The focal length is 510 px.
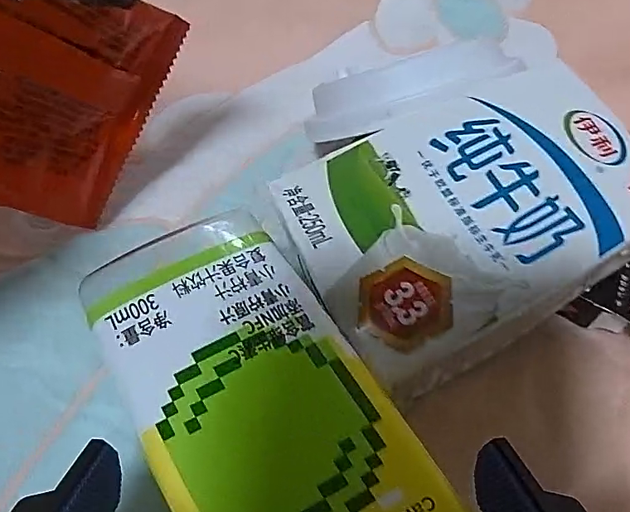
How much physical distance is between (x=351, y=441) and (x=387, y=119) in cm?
9.2

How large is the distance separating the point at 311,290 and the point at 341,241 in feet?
0.05

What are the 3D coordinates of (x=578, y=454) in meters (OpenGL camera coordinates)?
(0.082, -0.059, -0.134)

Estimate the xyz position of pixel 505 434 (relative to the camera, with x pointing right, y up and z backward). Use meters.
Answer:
(0.058, -0.052, -0.139)

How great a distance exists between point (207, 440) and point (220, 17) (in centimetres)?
24.6

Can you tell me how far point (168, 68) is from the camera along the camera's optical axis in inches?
6.51

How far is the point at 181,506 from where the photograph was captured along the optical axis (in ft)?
0.29

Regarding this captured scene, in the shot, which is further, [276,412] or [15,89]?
[15,89]

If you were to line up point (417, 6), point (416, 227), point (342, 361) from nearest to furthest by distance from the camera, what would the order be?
point (342, 361) < point (416, 227) < point (417, 6)

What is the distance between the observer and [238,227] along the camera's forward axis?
0.419ft

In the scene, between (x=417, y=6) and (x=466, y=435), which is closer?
(x=466, y=435)

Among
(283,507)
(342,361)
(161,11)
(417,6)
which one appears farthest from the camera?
(417,6)

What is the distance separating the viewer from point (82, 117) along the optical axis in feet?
0.48

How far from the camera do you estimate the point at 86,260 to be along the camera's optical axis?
176 millimetres

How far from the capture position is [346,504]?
87mm

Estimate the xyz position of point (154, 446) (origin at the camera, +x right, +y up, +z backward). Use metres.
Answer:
(-0.032, -0.038, -0.094)

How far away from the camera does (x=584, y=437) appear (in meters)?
0.14

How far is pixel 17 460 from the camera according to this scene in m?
0.13

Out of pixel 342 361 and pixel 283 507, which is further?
pixel 342 361

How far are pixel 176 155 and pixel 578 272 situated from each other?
16.7cm

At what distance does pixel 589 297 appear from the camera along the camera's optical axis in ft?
0.50

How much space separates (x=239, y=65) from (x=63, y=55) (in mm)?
140

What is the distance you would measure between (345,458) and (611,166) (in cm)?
10.9
